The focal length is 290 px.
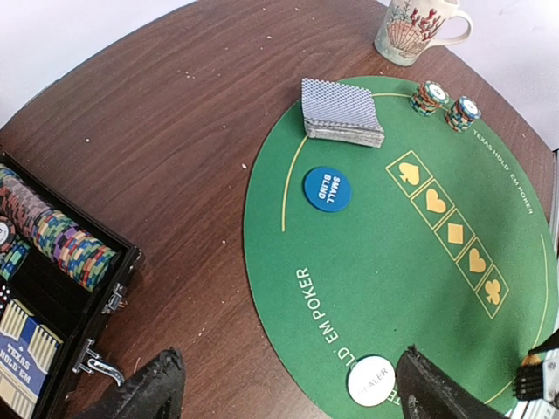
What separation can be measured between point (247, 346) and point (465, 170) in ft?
1.14

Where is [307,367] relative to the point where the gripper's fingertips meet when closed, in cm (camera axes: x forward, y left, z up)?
(13.5, -1.5, -7.4)

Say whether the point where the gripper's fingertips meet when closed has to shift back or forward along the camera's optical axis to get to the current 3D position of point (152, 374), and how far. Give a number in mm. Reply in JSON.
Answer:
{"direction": "back", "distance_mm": 21}

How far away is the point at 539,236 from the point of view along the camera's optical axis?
1.132 feet

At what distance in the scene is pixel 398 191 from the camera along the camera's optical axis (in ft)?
1.02

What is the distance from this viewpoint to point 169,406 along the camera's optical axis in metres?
0.08

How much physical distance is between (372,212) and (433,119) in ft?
0.65

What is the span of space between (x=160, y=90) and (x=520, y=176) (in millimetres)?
546

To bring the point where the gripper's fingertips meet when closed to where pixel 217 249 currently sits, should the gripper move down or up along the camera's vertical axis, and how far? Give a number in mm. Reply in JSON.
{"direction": "up", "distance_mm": 25}

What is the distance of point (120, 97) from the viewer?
0.29 metres

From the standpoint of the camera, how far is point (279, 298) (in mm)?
245

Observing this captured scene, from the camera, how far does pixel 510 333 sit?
0.28m

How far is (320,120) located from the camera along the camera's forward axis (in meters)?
0.29

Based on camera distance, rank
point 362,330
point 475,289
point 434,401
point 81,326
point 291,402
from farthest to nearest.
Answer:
point 475,289
point 362,330
point 291,402
point 81,326
point 434,401

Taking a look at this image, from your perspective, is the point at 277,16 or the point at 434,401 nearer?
the point at 434,401

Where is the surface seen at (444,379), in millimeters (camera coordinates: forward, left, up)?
(67, -44, -46)

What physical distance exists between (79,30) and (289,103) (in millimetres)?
302

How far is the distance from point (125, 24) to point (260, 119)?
266 mm

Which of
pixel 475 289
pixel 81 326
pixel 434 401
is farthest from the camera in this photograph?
pixel 475 289

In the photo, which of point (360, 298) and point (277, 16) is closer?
point (360, 298)

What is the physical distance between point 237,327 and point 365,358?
117 mm

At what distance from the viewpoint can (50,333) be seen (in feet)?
0.57

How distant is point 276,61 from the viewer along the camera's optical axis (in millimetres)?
350

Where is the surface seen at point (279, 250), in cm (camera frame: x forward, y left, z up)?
(26.0, 0.8, -2.9)

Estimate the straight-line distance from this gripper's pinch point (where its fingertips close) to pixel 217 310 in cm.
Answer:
15.4

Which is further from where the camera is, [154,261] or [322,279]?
[322,279]

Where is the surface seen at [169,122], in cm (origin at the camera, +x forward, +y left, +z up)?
(28.7, 12.8, 10.3)
